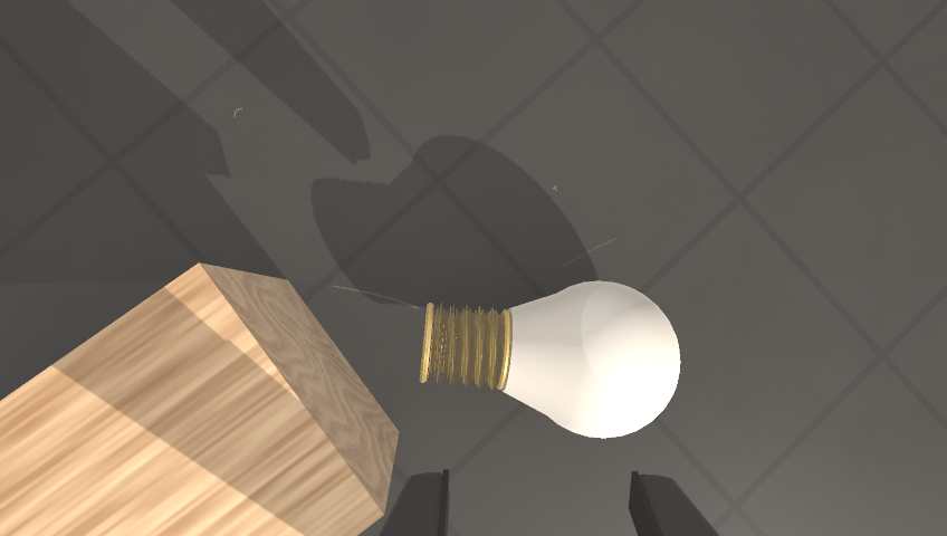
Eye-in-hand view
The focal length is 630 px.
1. Along the line the hand is pointing, how far ahead of the fingertips does the point at (45, 357) lie? (Unit: m) A rough figure will do.
0.04 metres
2. Estimate the sideways and vertical offset of the block at (198, 423) from the gripper's line of sight. (Unit: m) A rough figure will do.
0.05 metres left, then 0.02 metres up
3. What lateral correction lines the TCP up with the point at (596, 509)? (Unit: m) A rough figure will do.
0.02 metres right
